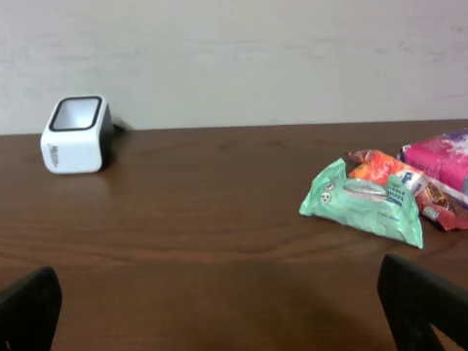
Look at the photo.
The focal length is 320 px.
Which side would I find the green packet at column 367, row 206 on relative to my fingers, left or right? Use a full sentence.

To grasp the green packet at column 367, row 206, the jaws have to slide right.

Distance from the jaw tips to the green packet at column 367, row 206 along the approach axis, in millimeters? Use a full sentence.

Depth-wise, along the approach, the green packet at column 367, row 206 lies in front of the fingers by 220 mm.

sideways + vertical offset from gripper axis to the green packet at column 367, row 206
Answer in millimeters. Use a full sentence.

The alignment correction needed for the green packet at column 367, row 206 in gripper coordinates is 164 mm right and 99 mm down.

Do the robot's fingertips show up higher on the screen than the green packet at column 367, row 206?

No.

